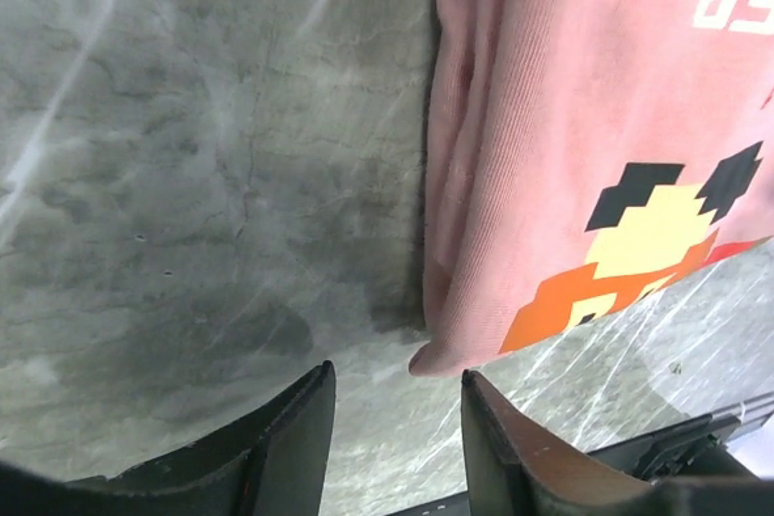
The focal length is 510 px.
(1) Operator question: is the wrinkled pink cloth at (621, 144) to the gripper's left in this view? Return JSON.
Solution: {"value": false}
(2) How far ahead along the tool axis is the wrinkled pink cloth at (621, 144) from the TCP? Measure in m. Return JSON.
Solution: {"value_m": 0.033}
